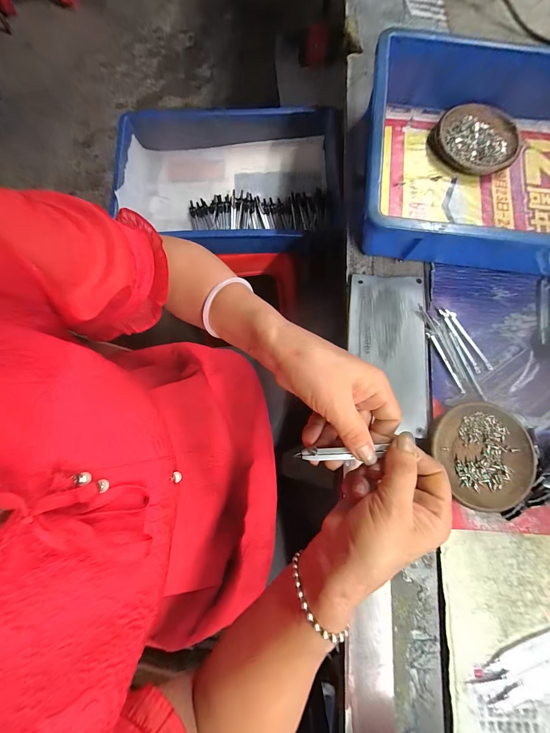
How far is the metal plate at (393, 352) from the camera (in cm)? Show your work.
Endpoints: (392, 277), (399, 432)
Real size ~ 19.2 cm
Size in pixels = sqrt((399 - 392)**2 + (432 - 277)**2) = 155 px
Focal length ~ 270 px
Depth = focal length * real size / size in pixels = 270 * 19.2 / 155 = 33.4 cm
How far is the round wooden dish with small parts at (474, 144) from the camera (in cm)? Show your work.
Endpoints: (427, 139), (519, 139)
Real size ~ 13.2 cm
Size in pixels = 519 - 427 = 92 px
Depth = focal length * real size / size in pixels = 270 * 13.2 / 92 = 38.7 cm
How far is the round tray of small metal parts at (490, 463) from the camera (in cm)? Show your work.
Endpoints: (483, 401), (483, 512)
Real size ~ 12.6 cm
Size in pixels = 512 - 401 = 111 px
Depth = focal length * real size / size in pixels = 270 * 12.6 / 111 = 30.6 cm
